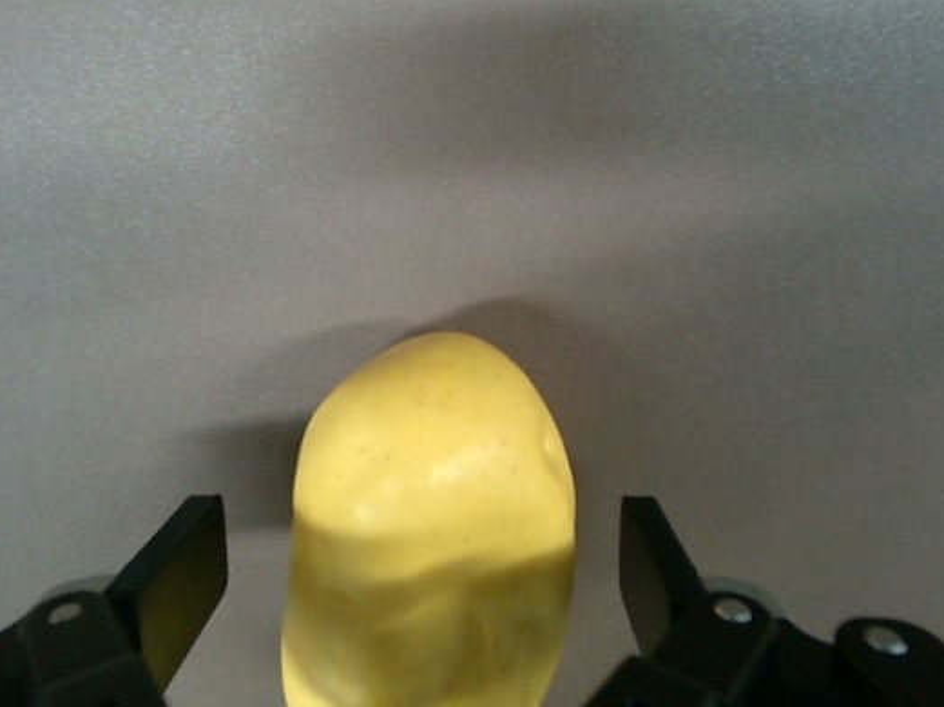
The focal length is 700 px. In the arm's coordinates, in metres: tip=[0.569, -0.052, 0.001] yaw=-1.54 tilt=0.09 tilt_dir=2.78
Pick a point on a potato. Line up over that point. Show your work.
Potato: at (432, 526)
Where the gripper would land: (423, 545)
Gap right in the image ≈ 0.006 m
Gap up in the image ≈ 0.025 m
Image right, in the arm's axes = (cos(yaw), sin(yaw)) = (cos(-1.54), sin(-1.54)) = (0.031, -1.000)
Image up, in the arm's axes = (-sin(yaw), cos(yaw)) = (1.000, 0.031)
Move = gap right × image right + gap up × image up = 0.006 × (0.031, -1.000) + 0.025 × (1.000, 0.031) = (0.025, -0.005) m
New position = tip + move = (0.569, -0.052) + (0.025, -0.005) = (0.594, -0.057) m
Length of the move = √(0.025² + (-0.005)²) = 0.025 m
Already lined up (within 0.02 m)? 0.025 ≥ 0.02, so no
